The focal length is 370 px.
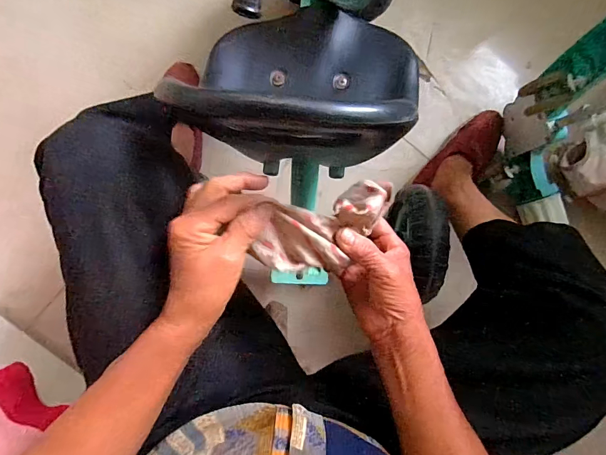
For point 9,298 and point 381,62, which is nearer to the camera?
point 381,62

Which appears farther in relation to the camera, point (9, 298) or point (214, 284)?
point (9, 298)

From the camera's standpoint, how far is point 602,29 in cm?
46.3

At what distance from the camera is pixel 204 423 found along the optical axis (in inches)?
12.47

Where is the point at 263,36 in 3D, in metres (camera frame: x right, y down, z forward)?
(-0.045, -0.228, 0.452)

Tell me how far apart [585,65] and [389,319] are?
475 mm

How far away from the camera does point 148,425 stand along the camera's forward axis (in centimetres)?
30.9

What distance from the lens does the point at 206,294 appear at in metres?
0.291

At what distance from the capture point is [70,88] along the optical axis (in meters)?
0.763

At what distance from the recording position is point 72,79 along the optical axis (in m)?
0.764

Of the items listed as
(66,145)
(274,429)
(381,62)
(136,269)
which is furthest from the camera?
(381,62)

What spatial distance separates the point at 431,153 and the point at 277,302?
42.4 cm

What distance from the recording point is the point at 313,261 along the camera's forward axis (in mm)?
344

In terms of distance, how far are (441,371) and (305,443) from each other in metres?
0.134

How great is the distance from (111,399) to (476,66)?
787mm

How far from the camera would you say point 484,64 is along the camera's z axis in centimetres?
71.7

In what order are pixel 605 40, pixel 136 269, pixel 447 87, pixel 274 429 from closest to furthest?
pixel 274 429 → pixel 136 269 → pixel 605 40 → pixel 447 87

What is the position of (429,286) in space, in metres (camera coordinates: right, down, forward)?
(0.189, 0.087, 0.542)

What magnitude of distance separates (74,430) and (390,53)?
455mm

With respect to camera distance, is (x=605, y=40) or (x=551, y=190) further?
(x=551, y=190)

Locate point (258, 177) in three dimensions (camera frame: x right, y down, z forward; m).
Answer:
(-0.039, -0.046, 0.347)

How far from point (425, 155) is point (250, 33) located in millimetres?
431

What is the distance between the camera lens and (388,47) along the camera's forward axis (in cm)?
42.0
